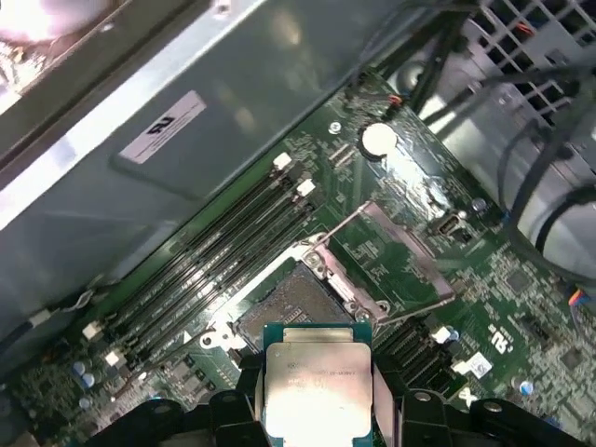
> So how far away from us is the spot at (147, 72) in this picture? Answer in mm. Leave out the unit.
82
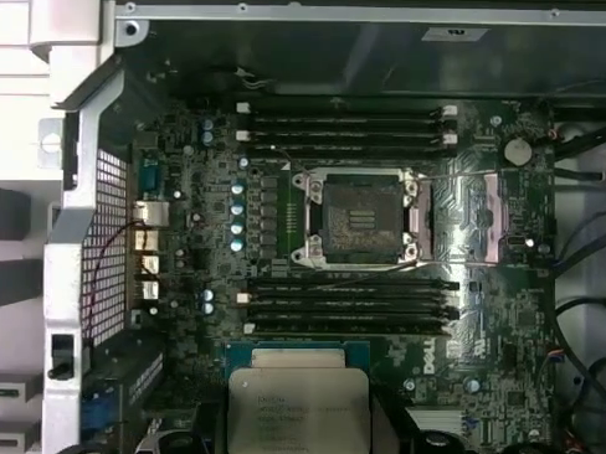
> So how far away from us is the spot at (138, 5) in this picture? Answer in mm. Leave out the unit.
211
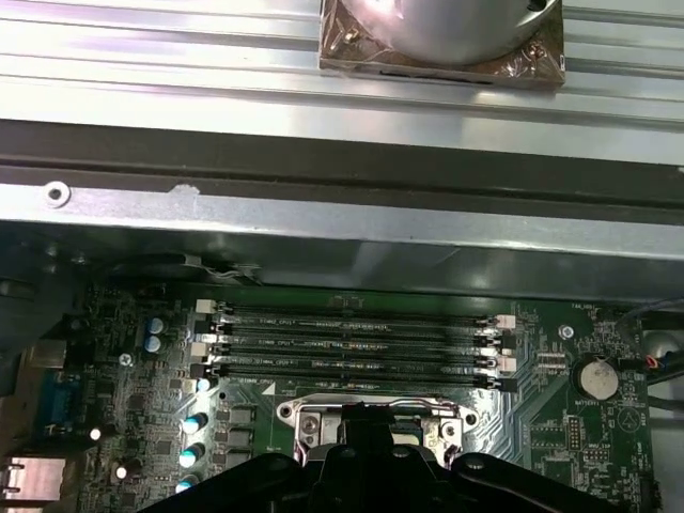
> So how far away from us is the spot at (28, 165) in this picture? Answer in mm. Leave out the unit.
78
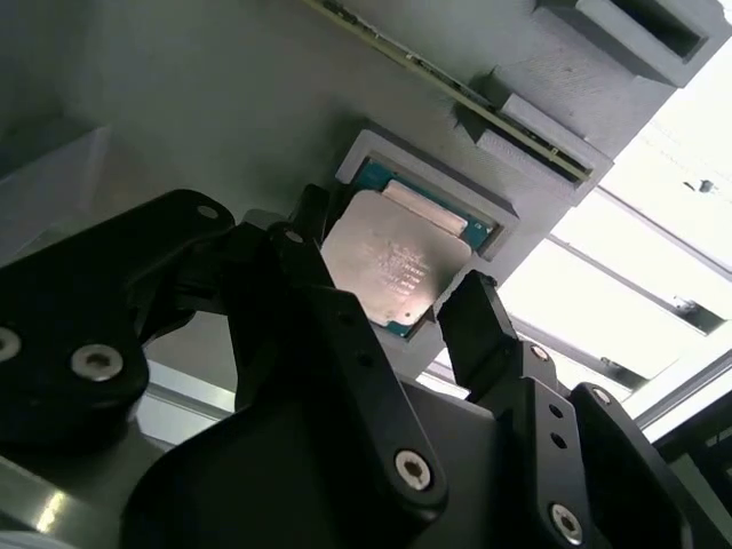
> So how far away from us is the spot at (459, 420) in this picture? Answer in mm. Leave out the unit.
85
